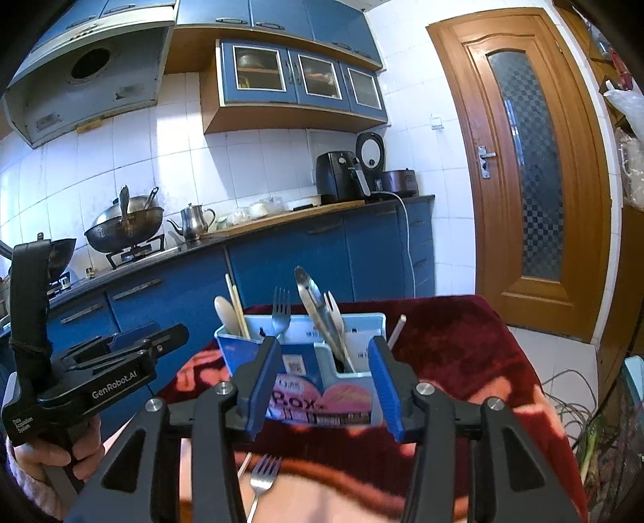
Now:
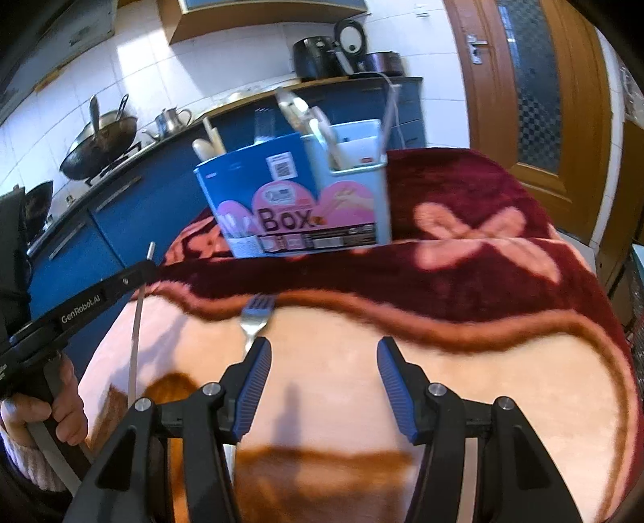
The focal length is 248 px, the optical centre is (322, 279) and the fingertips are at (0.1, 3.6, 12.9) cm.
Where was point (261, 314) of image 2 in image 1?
[267, 478]
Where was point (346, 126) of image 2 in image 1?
[355, 318]
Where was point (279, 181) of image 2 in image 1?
[291, 374]
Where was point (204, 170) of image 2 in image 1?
[223, 341]
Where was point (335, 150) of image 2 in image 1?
[343, 339]
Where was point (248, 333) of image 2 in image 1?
[256, 490]
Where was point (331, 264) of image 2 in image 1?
[329, 441]
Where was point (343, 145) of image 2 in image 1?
[350, 335]
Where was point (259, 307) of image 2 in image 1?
[266, 472]
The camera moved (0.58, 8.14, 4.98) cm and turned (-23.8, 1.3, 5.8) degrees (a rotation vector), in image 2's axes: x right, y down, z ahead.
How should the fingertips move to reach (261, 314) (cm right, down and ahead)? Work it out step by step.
In image 1: (267, 478)
Lens distortion: too large to triangulate
Depth ≈ 18.8 cm
Right of the camera ≈ -4.8 cm
Down from the camera ≈ 2.8 cm
From the fingertips = (right, down, depth) - fingertips = (-4.8, 2.8, 18.8) - (0.1, 3.6, 12.9) = (-4.9, -0.8, 5.9) cm
Would closing now pinch that exact spot? no
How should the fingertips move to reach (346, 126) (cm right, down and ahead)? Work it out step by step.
In image 1: (355, 318)
Lens distortion: too large to triangulate
Depth ≈ 21.4 cm
Right of the camera ≈ 2.4 cm
Down from the camera ≈ -15.4 cm
From the fingertips = (right, down, depth) - fingertips = (2.4, -15.4, 21.4) - (0.1, 3.6, 12.9) = (2.3, -19.0, 8.5) cm
Would closing now pinch that exact spot? no
